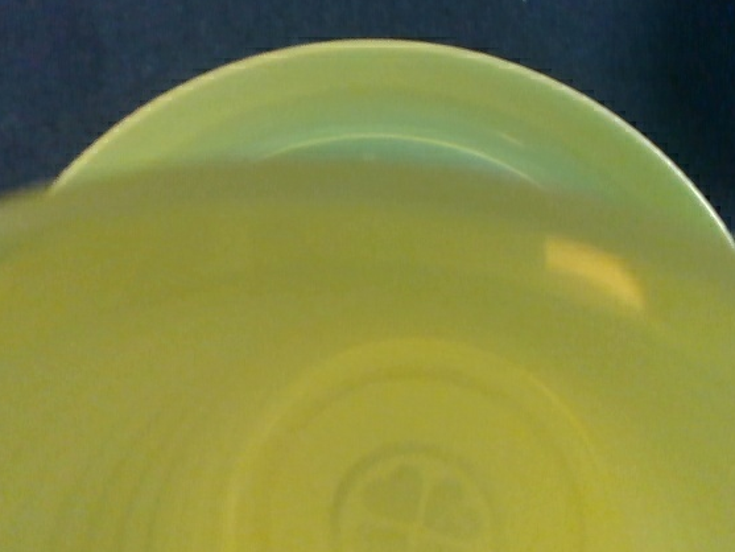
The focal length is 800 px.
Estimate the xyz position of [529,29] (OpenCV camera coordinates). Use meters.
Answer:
(0.040, -0.061, 0.199)

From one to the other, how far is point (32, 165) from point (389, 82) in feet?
0.297

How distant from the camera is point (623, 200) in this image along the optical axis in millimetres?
194

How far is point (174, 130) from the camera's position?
0.612 feet

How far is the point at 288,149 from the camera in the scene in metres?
0.195

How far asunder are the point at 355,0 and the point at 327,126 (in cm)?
3.3

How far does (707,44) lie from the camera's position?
199 mm

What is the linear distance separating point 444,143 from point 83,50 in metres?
0.092

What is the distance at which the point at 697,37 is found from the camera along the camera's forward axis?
19.9cm

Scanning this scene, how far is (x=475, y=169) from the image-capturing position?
19.6cm

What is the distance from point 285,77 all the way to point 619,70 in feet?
0.270

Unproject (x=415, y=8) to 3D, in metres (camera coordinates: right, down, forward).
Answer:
(0.012, -0.066, 0.200)

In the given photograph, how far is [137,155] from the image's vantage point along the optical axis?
0.186 meters

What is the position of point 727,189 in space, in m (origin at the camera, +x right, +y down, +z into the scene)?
(0.089, -0.021, 0.199)

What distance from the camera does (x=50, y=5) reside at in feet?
0.659

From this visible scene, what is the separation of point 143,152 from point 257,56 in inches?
1.35

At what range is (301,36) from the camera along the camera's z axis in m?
0.200
